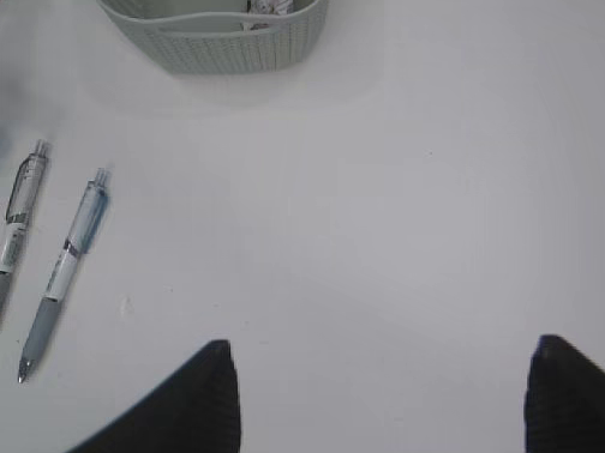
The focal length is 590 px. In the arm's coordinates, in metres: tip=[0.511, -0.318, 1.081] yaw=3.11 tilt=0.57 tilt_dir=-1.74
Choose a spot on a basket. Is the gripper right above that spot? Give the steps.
Basket: at (209, 41)
Going straight down, the gripper lands at: (335, 323)
Gap right in the picture ≈ -0.083 m
Gap up in the picture ≈ 0.182 m
Picture right, in the arm's axes = (cos(yaw), sin(yaw)) = (cos(3.11), sin(3.11)) = (-1.000, 0.032)
Picture up, in the arm's axes = (-sin(yaw), cos(yaw)) = (-0.032, -1.000)
Move = gap right · picture right + gap up · picture up = -0.083 · (-1.000, 0.032) + 0.182 · (-0.032, -1.000) = (0.077, -0.185) m
Goal = tip + move = (0.511, -0.318) + (0.077, -0.185) = (0.588, -0.503) m
Distance to move = √(0.077² + (-0.185)²) = 0.200 m
Lined up (within 0.02 m)? 0.200 ≥ 0.02, so no
